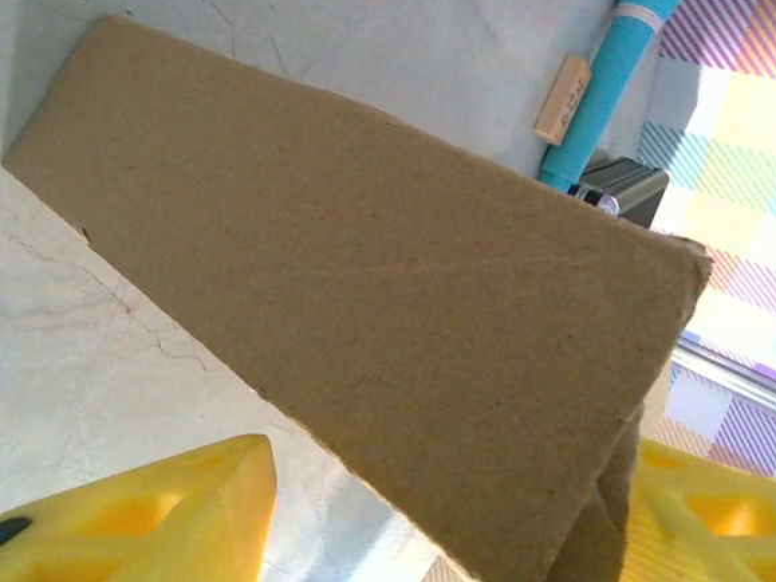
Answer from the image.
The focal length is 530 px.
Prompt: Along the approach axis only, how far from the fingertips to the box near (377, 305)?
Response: 0.5 cm.

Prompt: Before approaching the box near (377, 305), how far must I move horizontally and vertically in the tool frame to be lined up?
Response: 0.8 cm to the left, 2.9 cm up.

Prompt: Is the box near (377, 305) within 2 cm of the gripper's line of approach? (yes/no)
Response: No.

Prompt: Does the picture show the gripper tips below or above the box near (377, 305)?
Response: Below.

